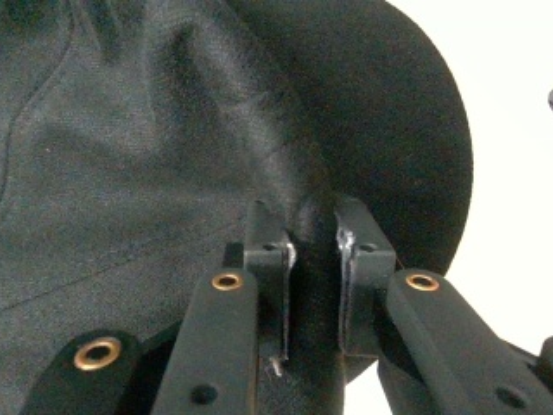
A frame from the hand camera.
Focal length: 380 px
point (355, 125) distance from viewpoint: 0.159 metres
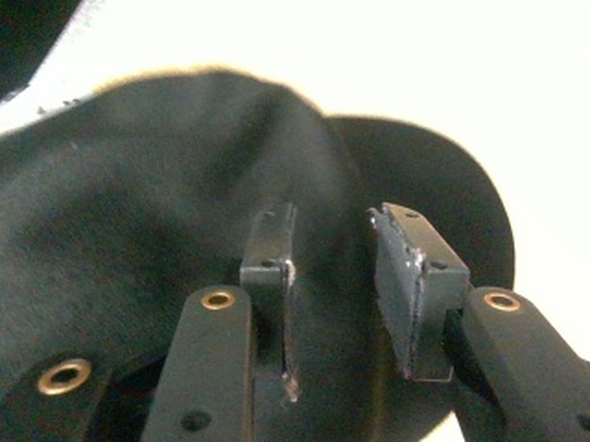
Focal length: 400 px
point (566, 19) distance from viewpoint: 0.300 metres
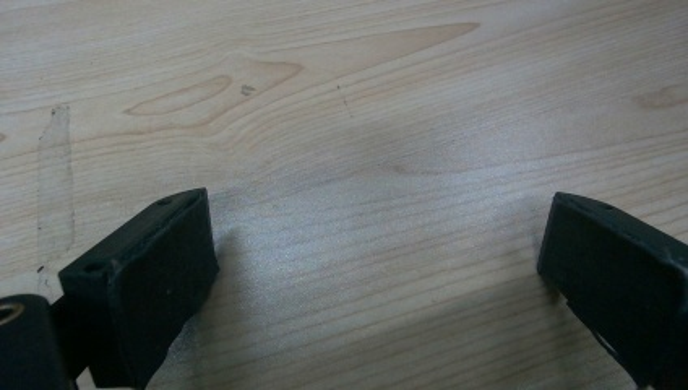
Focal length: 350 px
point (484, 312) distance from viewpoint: 0.117 metres
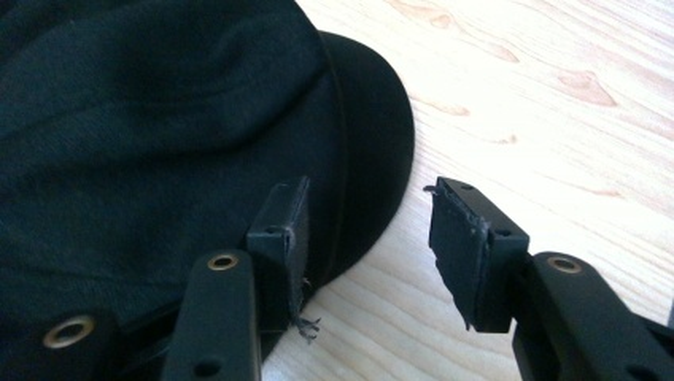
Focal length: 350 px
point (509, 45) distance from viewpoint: 0.239 metres
